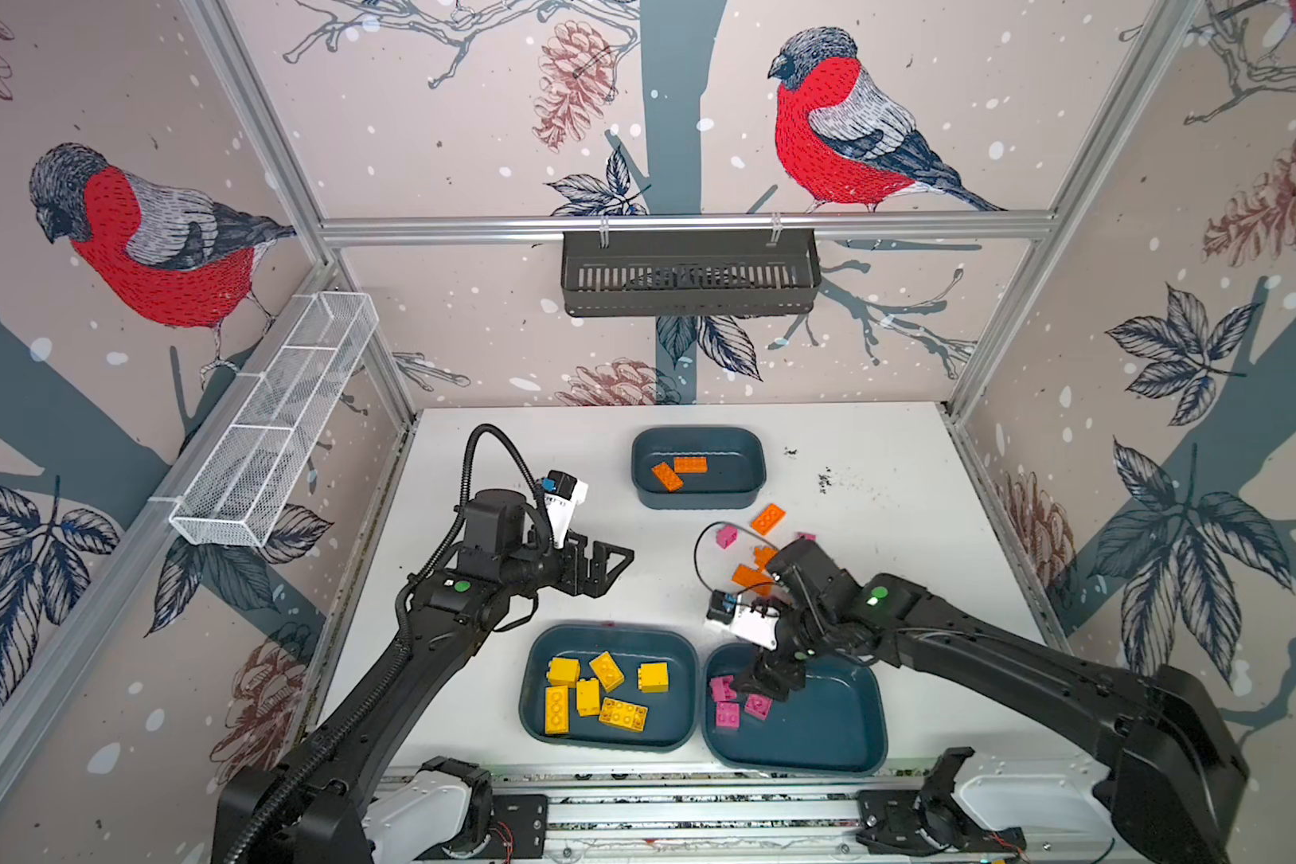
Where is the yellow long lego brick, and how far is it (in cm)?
(556, 698), 85.1 cm
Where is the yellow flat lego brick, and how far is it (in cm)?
(603, 666), 87.6 cm
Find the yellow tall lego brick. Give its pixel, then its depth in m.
(588, 690), 0.842 m
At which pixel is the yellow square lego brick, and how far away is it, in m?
(653, 677), 0.850 m
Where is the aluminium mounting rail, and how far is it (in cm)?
(672, 827), 75.4 cm
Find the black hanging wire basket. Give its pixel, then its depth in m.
(634, 273), 1.103 m
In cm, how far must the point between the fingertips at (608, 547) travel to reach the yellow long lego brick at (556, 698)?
24.7
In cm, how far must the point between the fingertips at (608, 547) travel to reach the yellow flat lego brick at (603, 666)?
20.5
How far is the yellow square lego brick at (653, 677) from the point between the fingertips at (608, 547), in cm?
21.2
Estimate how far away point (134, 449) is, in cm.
65.2
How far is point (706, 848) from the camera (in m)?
0.732
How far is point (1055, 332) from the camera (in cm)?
99.8
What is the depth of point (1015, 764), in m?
0.602
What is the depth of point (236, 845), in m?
0.368
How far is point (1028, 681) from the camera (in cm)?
47.8
